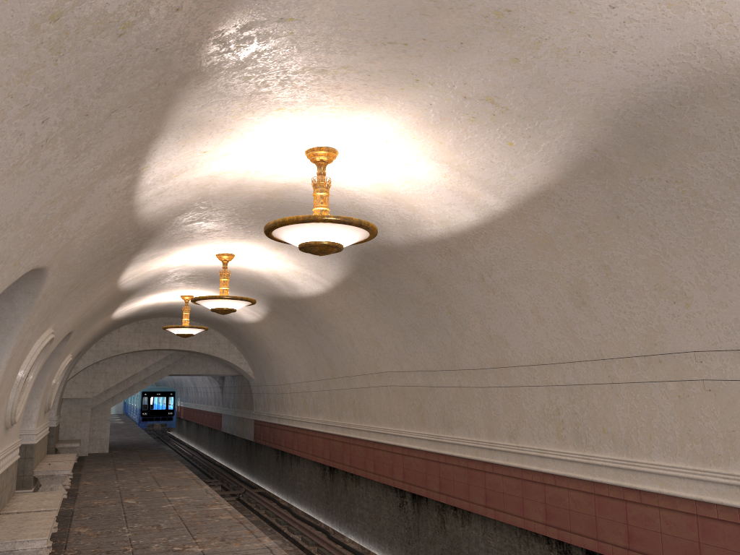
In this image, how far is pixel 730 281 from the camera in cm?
467

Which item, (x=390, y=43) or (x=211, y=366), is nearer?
(x=390, y=43)

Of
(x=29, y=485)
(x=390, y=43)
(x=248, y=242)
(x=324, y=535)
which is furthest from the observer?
(x=324, y=535)

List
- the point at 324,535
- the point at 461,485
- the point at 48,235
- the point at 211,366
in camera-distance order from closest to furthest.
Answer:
1. the point at 48,235
2. the point at 461,485
3. the point at 324,535
4. the point at 211,366

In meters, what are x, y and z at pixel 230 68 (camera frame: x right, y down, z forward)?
(-0.81, -1.22, 3.73)

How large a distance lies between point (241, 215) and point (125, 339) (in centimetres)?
1208

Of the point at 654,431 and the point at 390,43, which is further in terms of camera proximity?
the point at 654,431

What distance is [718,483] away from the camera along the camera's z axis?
5098 millimetres

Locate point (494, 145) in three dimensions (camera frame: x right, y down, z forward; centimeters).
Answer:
(101, -106, 517)

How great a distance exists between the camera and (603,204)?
202 inches

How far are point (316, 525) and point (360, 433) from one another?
3.31m

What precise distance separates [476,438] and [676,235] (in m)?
4.40

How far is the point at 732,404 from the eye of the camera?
16.3 feet

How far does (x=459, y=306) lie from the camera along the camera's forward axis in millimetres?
7884

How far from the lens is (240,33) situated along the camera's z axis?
3344mm

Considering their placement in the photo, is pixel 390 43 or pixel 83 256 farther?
pixel 83 256

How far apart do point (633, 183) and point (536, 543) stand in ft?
14.8

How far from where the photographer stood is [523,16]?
3.69 meters

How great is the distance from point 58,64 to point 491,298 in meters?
5.54

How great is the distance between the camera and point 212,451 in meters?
27.7

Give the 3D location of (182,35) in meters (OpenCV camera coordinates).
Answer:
(-0.89, -1.14, 3.03)

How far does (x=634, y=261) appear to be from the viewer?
5300 millimetres

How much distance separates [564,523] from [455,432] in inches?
92.1
